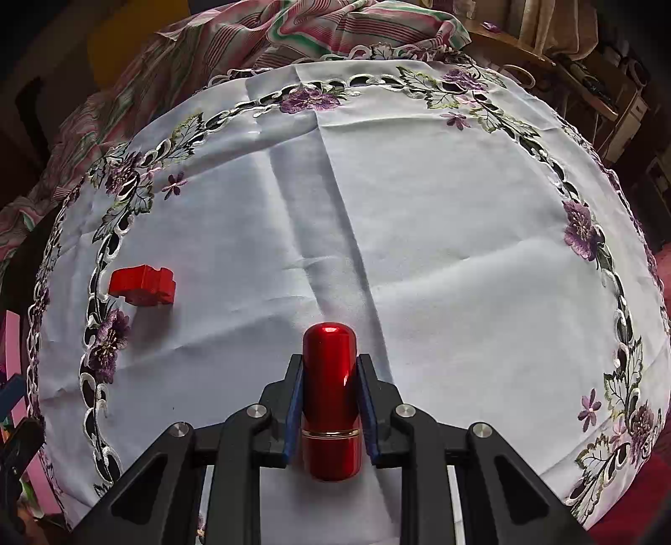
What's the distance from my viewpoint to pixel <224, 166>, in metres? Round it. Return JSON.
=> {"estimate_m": 0.18}
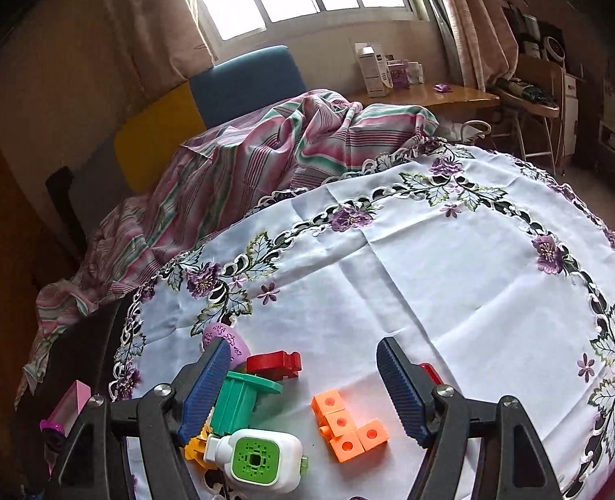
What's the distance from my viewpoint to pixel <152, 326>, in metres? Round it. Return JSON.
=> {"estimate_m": 0.31}
